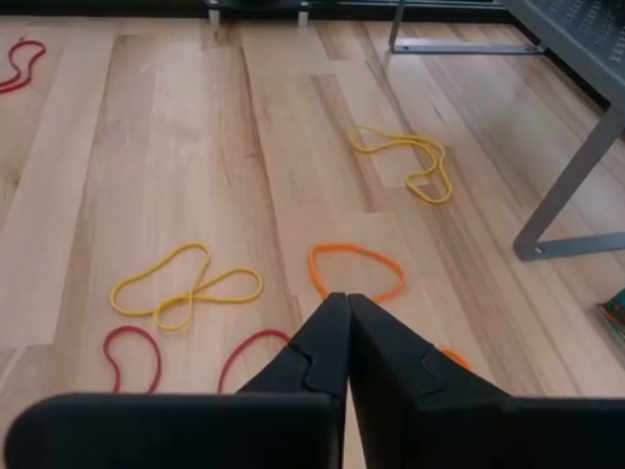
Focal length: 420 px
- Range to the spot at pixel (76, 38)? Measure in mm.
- 450 mm.
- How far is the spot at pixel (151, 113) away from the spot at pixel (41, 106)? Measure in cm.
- 9.6 cm.
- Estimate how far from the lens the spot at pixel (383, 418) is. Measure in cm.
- 7.1 cm.
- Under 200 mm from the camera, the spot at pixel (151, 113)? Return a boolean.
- False
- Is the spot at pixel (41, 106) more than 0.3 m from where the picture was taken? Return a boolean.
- True
